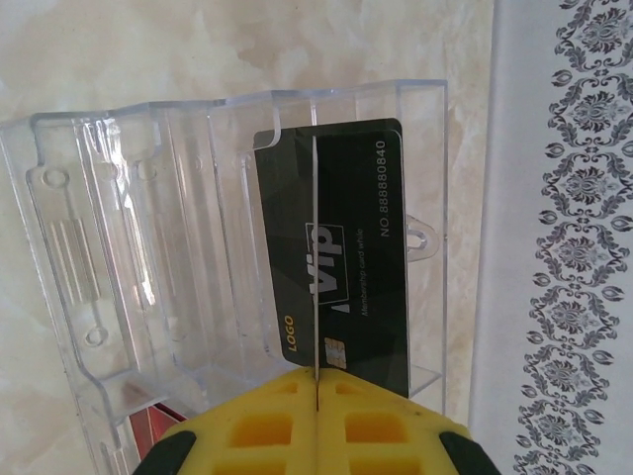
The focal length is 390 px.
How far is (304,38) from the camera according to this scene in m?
0.20

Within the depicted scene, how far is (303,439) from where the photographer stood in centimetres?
6.2

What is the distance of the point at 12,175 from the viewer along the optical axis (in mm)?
126

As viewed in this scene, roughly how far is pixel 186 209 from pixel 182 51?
0.06 metres

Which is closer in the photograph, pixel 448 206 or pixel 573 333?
pixel 448 206

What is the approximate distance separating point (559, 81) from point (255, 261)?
0.31 m

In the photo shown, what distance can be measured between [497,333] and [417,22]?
30.3 cm

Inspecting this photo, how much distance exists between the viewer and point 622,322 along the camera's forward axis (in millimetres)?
324

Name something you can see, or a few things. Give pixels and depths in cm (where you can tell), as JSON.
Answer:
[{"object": "black card", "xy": [335, 246], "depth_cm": 10.8}, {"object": "thin pale card", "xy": [315, 246]}]

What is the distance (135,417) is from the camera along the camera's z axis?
166 mm

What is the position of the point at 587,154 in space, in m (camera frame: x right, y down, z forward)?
(0.225, -0.072, 0.321)

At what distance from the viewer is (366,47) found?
0.737ft

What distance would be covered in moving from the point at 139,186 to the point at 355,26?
5.88 inches

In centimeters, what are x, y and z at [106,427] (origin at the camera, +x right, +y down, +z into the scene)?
(-8.7, 7.6, 15.8)

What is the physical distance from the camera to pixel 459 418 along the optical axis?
15.19 inches

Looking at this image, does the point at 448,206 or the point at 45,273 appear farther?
the point at 448,206

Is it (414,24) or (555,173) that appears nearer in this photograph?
(414,24)

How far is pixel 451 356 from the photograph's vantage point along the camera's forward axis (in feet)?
1.17
